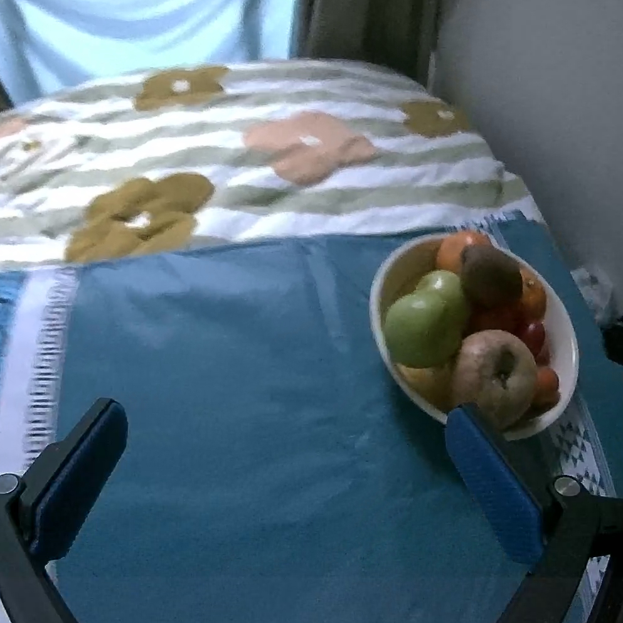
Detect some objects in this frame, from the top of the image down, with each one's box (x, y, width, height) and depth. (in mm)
- orange fruit: [435, 230, 57, 44]; 312 mm
- white bowl: [369, 233, 209, 207]; 326 mm
- brown kiwi: [461, 245, 62, 64]; 253 mm
- orange fruit: [520, 266, 27, 55]; 278 mm
- green apple: [416, 270, 56, 64]; 279 mm
- green apple: [383, 288, 80, 80]; 237 mm
- red fruit: [466, 303, 60, 33]; 266 mm
- red fruit: [518, 320, 29, 41]; 254 mm
- brown round fruit: [452, 330, 85, 100]; 224 mm
- orange fruit: [531, 366, 29, 45]; 242 mm

